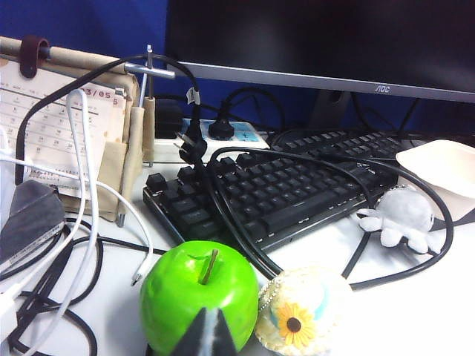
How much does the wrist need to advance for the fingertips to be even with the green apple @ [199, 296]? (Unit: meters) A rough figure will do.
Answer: 0.08
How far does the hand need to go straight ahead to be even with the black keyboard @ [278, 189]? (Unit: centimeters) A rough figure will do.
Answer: 27
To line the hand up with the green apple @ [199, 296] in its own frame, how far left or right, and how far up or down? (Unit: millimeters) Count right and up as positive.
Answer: (-19, -82)
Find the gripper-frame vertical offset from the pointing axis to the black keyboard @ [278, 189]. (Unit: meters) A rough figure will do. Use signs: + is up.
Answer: -0.12
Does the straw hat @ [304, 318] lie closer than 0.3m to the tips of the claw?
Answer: yep
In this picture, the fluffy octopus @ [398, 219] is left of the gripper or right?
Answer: right
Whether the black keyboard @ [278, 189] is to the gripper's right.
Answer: yep
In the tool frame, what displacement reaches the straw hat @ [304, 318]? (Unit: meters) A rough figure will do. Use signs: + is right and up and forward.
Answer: (0.05, -0.11, 0.08)
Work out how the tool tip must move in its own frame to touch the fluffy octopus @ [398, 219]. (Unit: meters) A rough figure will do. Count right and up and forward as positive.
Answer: (0.17, -0.13, 0.23)
